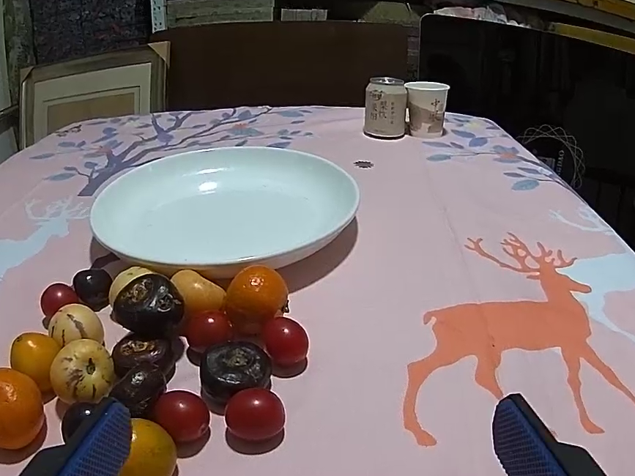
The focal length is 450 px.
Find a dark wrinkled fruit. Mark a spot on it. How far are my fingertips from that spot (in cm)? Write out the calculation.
Where the fingertips would meet: at (318, 398), depth ≈ 12.9 cm
Dark wrinkled fruit: at (231, 367), depth ≈ 25.3 cm
Forward = object depth - fingertip depth = 25.3 - 12.9 = 12.4 cm
Right of the fingertips ≈ -4.9 cm
Down from the fingertips ≈ 1.8 cm
Straight-line distance = √(forward² + right² + down²) = √(12.4² + (-4.9)² + 1.8²) = 13.5 cm
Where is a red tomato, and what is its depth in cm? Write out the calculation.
Pixel: (255, 417)
Edges: (224, 414), (284, 414)
Apparent size = 284 - 224 = 60 px
Physical size ≈ 3.2 cm
Depth = focal length × physical size / apparent size = 450 × 3.2 / 60 = 24.0 cm
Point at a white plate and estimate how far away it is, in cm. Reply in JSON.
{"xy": [214, 212], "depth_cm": 44.7}
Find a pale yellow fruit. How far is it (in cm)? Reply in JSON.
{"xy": [76, 321], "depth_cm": 27.1}
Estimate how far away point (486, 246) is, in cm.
40.6
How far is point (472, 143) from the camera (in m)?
0.665
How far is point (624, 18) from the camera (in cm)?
118.9
